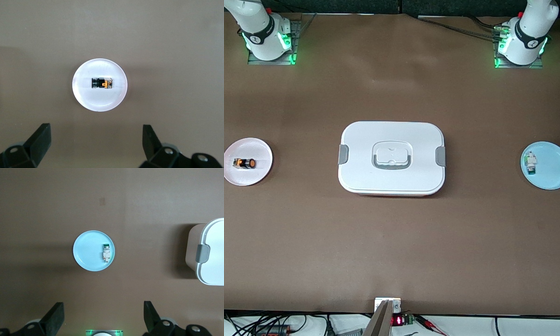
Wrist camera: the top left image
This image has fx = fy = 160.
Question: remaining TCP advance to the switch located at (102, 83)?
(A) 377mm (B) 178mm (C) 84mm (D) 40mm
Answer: A

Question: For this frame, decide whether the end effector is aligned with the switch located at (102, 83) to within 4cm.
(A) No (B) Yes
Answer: B

